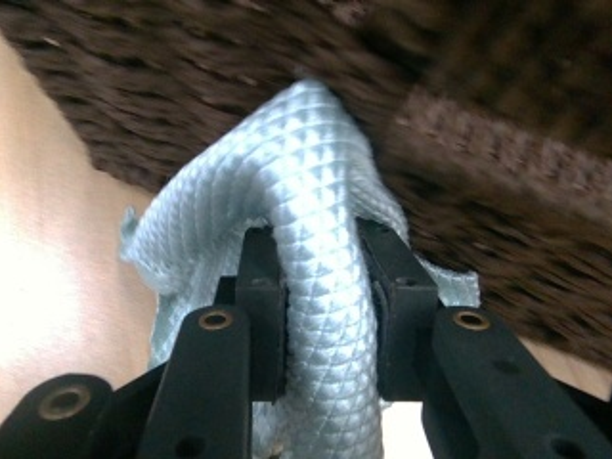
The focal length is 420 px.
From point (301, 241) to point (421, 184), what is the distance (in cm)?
3.6

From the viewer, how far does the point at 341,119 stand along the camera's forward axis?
0.073 meters

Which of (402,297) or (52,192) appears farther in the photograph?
(52,192)

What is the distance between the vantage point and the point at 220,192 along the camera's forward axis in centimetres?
8.1

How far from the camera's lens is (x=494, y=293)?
110 mm

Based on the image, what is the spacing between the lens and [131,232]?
14.3cm

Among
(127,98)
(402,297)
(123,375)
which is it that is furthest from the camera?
(123,375)

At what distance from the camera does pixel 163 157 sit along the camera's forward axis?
129 mm

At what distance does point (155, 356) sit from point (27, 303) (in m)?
0.051

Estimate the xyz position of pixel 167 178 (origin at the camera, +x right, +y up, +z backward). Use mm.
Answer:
(-48, 18, -141)

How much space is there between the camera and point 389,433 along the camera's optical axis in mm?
134

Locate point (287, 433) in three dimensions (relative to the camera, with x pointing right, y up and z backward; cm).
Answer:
(-0.4, -4.0, -8.1)

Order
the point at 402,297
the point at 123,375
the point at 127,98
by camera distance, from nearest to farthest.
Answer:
the point at 402,297, the point at 127,98, the point at 123,375

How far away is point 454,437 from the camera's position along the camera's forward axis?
0.192 feet

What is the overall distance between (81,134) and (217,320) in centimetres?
9.8

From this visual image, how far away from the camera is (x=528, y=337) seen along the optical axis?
14.9 cm

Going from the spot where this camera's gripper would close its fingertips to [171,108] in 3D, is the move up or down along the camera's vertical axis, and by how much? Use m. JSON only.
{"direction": "up", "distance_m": 0.037}

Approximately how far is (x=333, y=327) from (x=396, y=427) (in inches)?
3.19

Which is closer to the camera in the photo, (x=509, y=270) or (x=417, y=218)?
(x=417, y=218)

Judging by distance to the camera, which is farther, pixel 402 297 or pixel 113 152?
pixel 113 152

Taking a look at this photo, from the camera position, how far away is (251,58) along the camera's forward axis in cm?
8.1

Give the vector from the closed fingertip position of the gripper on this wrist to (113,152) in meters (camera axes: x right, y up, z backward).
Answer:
(-0.067, 0.033, -0.024)

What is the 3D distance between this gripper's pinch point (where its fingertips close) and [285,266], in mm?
36

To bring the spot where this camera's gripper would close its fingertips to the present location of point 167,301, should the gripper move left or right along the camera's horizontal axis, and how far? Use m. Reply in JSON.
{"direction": "left", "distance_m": 0.042}

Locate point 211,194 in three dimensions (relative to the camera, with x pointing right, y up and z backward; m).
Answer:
(-0.019, 0.007, -0.083)

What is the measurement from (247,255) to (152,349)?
73 millimetres
